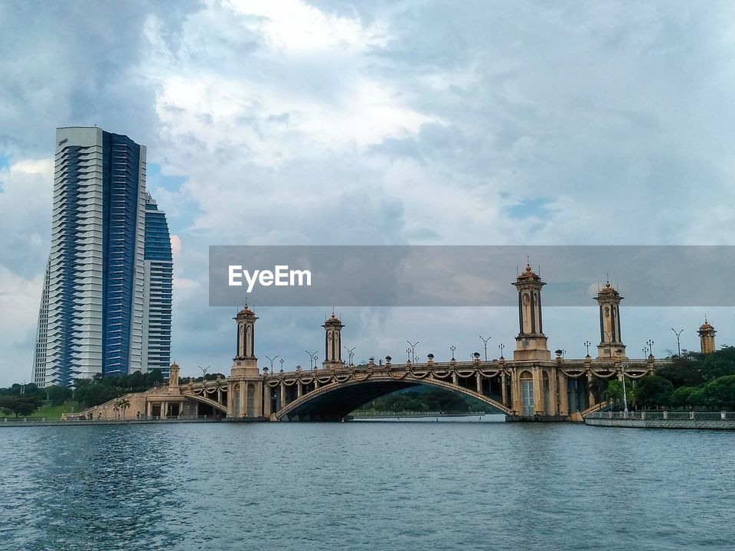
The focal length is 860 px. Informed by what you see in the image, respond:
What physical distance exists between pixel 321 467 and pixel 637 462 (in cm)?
1740

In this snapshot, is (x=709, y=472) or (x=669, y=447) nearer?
(x=709, y=472)

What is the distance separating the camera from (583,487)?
36.8m

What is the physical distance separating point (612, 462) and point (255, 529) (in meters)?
24.1

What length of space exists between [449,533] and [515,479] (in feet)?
47.1

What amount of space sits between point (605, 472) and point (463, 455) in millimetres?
15703

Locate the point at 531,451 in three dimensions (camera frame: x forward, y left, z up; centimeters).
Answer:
(5599, -1061, -1141)

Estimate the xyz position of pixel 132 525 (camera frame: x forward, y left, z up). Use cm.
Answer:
(2961, 810, -860)

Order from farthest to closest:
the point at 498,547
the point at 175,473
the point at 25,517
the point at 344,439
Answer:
the point at 344,439 > the point at 175,473 > the point at 25,517 > the point at 498,547

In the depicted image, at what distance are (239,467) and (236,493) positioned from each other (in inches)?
495

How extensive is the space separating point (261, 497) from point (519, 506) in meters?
11.0

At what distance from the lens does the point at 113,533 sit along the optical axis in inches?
1102

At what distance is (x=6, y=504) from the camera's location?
3456 centimetres

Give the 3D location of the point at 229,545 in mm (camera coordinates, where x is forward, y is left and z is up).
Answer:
(25915, 4154, -8110)

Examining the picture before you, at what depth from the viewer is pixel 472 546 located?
82.4ft

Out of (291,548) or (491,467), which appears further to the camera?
(491,467)

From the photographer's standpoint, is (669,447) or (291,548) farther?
(669,447)

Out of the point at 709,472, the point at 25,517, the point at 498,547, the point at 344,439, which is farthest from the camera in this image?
the point at 344,439

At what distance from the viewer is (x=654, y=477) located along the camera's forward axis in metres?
38.9

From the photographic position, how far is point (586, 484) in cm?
3772

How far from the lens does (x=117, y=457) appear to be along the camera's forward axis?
193 ft

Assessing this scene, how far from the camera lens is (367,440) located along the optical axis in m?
78.3

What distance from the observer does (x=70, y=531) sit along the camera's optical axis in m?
28.3
